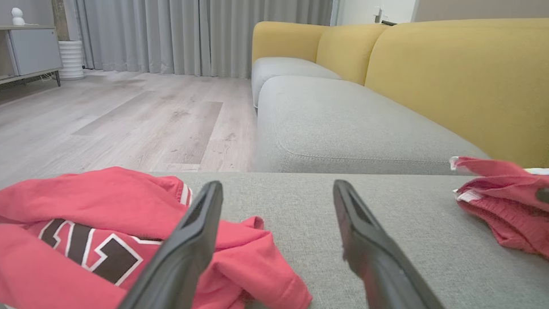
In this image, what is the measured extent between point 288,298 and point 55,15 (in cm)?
338.7

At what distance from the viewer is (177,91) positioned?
255.6cm

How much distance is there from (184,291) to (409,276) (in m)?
0.055

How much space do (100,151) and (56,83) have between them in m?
1.813

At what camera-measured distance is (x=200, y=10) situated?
3.206 metres

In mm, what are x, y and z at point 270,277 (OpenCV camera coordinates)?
(-3, 84, 185)

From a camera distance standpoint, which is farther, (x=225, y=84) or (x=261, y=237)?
(x=225, y=84)

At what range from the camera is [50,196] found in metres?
0.207

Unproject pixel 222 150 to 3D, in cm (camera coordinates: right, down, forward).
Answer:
(-26.2, -1.9, 140.6)

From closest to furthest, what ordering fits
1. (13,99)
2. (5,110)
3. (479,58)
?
(479,58) < (5,110) < (13,99)

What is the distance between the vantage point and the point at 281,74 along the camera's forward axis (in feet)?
5.366

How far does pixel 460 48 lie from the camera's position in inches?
35.35

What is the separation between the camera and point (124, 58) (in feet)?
10.873

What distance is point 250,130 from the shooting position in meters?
1.710

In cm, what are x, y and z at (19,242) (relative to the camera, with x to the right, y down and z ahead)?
(-16.0, 5.5, 16.7)

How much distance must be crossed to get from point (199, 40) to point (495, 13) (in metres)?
2.938

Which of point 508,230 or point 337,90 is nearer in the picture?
point 508,230

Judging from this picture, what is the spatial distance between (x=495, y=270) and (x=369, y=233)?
0.828 ft

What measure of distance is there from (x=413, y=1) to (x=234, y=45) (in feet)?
7.177

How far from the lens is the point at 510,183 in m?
0.273

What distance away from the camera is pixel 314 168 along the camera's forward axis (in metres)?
0.599

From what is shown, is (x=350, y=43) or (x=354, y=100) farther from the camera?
(x=350, y=43)

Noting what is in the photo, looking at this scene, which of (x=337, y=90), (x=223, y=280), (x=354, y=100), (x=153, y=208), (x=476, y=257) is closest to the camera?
(x=223, y=280)
